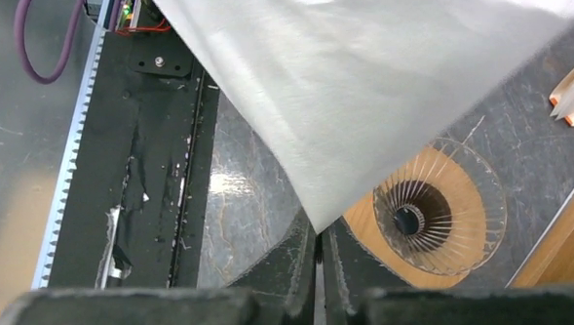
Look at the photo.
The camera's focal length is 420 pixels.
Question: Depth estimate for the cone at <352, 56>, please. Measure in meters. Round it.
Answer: Roughly 0.08 m.

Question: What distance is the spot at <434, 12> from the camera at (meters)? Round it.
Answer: Somewhere near 0.07 m.

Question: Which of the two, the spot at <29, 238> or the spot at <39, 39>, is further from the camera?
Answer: The spot at <39, 39>.

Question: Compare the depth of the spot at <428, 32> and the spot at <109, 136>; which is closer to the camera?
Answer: I'd say the spot at <428, 32>.

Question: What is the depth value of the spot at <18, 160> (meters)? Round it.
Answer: Somewhere near 0.46 m.

